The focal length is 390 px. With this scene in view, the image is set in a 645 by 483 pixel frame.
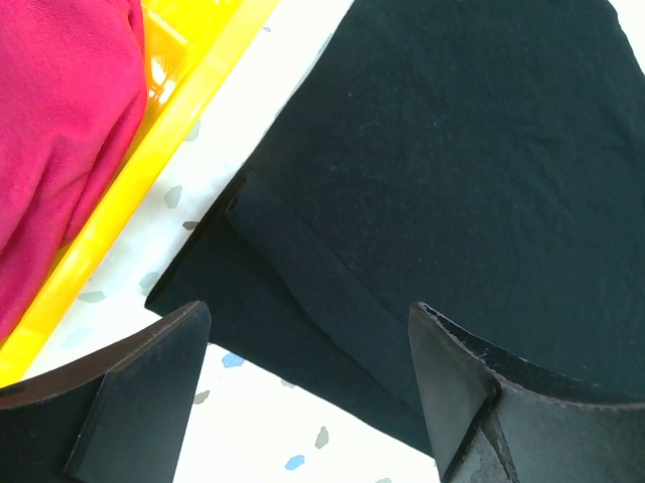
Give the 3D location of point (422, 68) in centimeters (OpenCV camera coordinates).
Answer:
(6.1, -11.5, 25.4)

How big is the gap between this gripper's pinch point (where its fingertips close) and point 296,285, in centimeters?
10.5

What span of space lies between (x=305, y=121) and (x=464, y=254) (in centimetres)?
15.8

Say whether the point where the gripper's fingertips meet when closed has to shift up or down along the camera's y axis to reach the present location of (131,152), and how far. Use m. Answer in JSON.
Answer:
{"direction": "up", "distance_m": 0.062}

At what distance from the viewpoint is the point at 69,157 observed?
0.143 metres

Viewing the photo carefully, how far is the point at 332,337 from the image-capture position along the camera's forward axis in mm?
271

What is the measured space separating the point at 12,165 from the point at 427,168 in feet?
0.745

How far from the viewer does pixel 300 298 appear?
10.08 inches

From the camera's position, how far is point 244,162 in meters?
0.225

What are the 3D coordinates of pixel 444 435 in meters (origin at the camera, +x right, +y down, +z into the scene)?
(0.031, 0.051, 0.103)

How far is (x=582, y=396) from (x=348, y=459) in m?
0.275

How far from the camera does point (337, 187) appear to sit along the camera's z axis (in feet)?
0.820

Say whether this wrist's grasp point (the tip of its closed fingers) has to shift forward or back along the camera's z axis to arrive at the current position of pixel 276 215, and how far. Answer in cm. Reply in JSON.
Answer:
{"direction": "forward", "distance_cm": 9.0}

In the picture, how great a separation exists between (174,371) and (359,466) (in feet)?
0.816

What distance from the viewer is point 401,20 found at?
0.242 metres

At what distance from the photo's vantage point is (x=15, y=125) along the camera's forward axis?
0.141m

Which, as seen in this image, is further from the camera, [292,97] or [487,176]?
[487,176]

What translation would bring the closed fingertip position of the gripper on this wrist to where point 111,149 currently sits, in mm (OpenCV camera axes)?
(-77, -62, 5)

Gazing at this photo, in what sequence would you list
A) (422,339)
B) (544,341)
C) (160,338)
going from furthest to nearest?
(544,341)
(422,339)
(160,338)

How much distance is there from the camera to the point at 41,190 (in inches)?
5.69

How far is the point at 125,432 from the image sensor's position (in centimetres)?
8.6

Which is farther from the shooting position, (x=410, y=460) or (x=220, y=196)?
(x=410, y=460)

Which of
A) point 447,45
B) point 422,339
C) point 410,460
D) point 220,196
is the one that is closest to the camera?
point 422,339

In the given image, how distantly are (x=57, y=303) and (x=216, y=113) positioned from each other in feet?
0.400

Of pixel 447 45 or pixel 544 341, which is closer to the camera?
pixel 447 45

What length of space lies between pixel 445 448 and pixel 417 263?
0.192 meters

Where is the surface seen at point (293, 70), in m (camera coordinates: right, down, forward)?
(-0.020, -0.100, 0.225)
